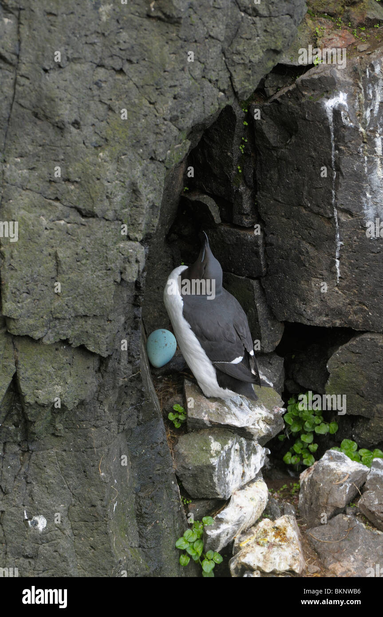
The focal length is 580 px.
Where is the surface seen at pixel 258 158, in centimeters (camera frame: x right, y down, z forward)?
(64, -144, 554)

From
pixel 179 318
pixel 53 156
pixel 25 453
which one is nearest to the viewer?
pixel 53 156

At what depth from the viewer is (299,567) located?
473cm

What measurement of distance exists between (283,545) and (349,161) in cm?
340

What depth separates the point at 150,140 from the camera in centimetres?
374

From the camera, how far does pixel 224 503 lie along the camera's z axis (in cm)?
514

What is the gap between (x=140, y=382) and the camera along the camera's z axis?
179 inches

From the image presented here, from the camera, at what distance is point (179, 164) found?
17.0 feet

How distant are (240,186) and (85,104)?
2.46 meters

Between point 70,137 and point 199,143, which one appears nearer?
point 70,137

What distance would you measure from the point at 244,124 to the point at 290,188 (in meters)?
0.74

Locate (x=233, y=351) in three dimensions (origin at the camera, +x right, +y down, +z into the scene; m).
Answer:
(0.36, 0.37, 5.03)

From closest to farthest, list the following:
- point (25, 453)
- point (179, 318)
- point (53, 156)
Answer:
point (53, 156)
point (25, 453)
point (179, 318)

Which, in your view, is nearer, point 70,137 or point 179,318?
point 70,137

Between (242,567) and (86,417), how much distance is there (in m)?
1.90

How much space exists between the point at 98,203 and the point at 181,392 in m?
2.35

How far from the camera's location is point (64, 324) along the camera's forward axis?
148 inches

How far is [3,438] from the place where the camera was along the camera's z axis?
3967 millimetres

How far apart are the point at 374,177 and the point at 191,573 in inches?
152

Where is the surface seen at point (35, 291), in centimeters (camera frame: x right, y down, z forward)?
(-97, -11, 356)

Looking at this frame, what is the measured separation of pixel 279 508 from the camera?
566 centimetres

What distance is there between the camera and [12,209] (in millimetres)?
3387
